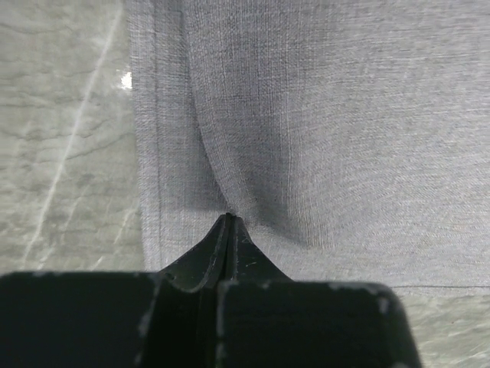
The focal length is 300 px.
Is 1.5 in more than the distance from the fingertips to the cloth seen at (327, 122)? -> No
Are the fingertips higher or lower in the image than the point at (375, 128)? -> Lower
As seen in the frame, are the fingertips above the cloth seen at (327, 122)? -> No
